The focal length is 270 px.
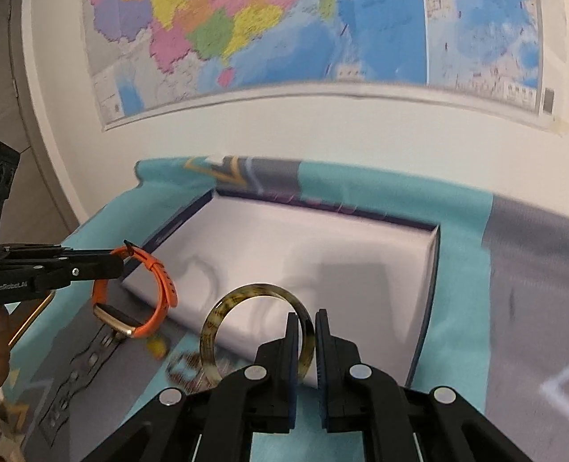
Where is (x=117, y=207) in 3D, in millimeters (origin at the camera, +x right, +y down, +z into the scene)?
(-345, -55, 485)

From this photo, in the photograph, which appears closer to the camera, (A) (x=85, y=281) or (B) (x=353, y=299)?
(B) (x=353, y=299)

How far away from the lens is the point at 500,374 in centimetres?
13.5

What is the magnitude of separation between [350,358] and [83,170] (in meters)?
1.228

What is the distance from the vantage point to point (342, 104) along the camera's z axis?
0.305 m

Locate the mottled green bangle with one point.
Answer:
[214,324]

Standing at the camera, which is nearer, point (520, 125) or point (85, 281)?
point (520, 125)

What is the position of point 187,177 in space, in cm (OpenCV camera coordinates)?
(-18.7, -10.5, 49.6)

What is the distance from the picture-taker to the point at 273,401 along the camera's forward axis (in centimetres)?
6.4

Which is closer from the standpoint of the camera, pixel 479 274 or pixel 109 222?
pixel 479 274

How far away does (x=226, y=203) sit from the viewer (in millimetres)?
373

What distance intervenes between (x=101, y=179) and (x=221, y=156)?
67.3cm

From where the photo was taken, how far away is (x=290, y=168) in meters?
0.378

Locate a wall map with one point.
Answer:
(303,13)

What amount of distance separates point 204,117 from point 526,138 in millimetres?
468

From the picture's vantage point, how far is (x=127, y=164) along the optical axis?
651 mm

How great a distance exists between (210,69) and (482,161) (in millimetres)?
400

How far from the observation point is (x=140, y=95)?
0.474m

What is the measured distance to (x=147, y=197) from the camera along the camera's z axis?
0.490m
